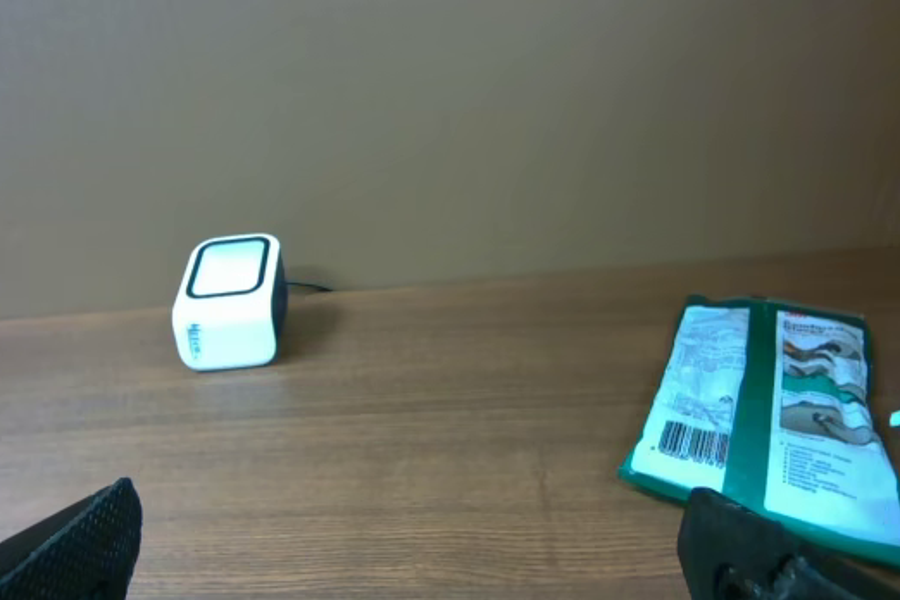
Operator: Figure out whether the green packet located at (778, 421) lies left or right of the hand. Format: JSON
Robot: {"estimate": "right"}
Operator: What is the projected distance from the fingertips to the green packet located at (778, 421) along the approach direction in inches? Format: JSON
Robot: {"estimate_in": 8.5}
